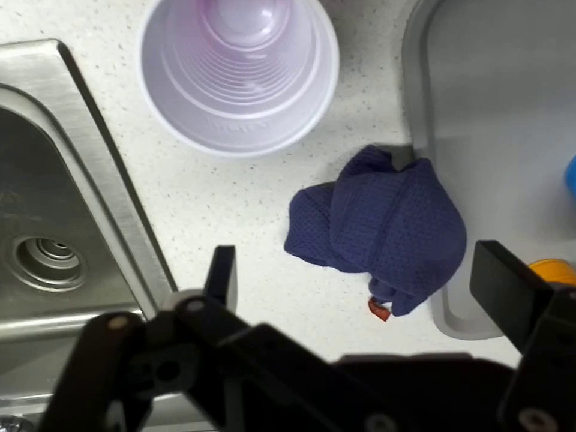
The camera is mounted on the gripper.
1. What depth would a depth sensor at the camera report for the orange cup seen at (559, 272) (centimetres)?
44.3 cm
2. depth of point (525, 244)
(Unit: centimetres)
44.3 cm
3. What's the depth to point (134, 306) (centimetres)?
63.6 cm
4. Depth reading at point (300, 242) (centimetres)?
37.5 cm
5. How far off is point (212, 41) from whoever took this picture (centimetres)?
27.9 cm
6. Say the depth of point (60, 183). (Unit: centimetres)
52.2 cm
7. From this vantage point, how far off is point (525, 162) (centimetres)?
38.0 cm
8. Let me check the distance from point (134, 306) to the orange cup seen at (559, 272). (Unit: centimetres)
53.4 cm
